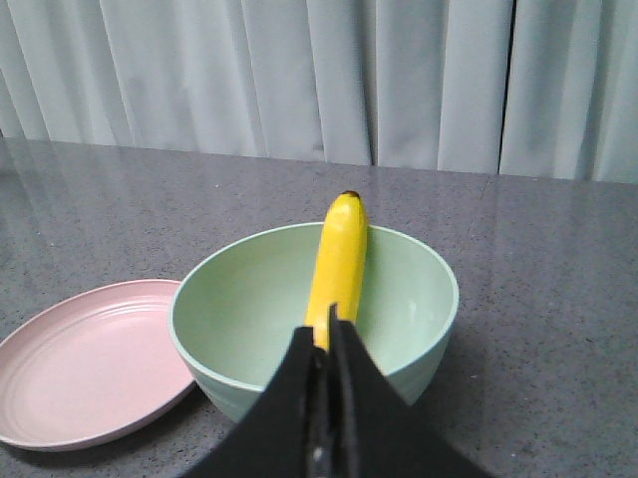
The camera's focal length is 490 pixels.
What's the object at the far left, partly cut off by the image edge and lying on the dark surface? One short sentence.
It's a shallow round plate.

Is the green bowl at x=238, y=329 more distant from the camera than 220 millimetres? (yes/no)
yes

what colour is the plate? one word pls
Pink

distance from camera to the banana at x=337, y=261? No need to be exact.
383 millimetres

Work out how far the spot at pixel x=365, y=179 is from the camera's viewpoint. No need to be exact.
769 millimetres

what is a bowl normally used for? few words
holding or serving food

